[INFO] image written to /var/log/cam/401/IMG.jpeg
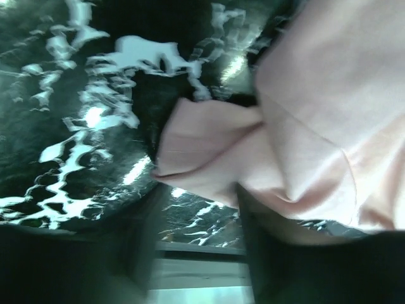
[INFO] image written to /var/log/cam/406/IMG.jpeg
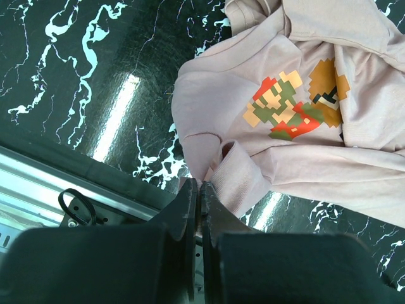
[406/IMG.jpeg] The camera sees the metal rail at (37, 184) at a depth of 0.314 meters.
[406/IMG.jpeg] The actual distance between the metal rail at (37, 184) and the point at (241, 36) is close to 0.309 meters.
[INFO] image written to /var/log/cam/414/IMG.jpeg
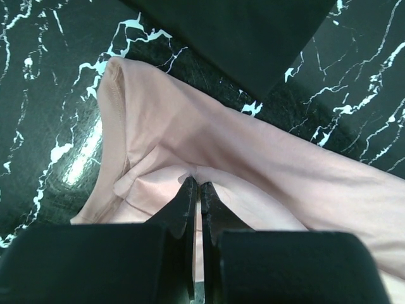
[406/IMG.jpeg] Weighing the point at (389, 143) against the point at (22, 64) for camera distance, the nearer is the point at (22, 64).
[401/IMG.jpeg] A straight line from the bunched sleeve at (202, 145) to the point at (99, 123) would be 0.049 meters long.
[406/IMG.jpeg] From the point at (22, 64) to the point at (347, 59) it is 0.392 meters.
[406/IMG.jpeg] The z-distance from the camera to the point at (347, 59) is 0.309 meters.
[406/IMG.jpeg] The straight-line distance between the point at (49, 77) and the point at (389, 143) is 0.456 meters.
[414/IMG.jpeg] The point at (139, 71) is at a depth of 0.205 meters.
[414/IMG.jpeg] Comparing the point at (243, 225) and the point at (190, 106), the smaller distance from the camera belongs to the point at (243, 225).
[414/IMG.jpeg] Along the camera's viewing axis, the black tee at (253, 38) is 0.216 meters out.
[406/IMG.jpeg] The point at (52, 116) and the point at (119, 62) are 0.106 meters apart.
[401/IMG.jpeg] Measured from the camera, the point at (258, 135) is 0.116 meters away.
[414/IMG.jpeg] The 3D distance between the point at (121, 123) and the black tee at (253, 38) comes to 0.142 meters.
